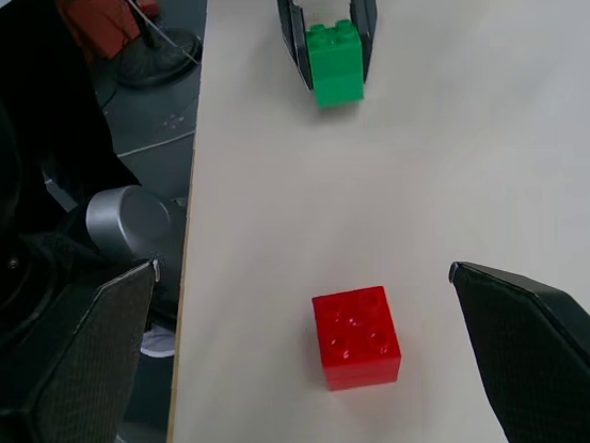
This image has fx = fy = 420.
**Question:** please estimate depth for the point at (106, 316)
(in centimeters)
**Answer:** The camera is 7.2 cm from the point at (106, 316).

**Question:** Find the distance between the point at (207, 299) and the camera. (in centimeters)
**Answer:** 23.2 cm or so.

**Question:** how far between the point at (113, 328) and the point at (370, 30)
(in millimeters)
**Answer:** Best guess: 276 mm.

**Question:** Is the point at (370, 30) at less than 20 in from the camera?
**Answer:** yep

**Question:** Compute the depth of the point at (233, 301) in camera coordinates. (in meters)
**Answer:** The camera is 0.229 m from the point at (233, 301).

